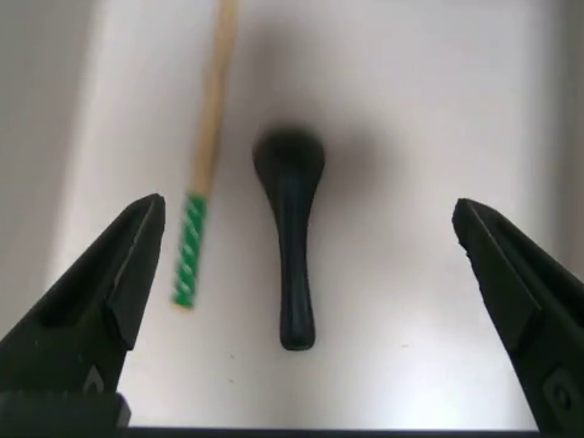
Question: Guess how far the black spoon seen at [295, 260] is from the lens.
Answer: 9.5 inches or so.

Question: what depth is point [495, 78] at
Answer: I'd say 10.2 inches.

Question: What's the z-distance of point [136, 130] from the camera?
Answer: Approximately 10.5 inches.

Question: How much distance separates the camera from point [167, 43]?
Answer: Depth: 10.6 inches.

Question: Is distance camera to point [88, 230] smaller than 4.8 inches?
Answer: nope

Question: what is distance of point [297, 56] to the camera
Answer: About 10.6 inches from the camera.

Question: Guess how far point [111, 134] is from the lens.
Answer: 10.5 inches.

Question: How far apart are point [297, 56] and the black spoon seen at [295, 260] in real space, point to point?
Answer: Straight line: 5.5 inches.

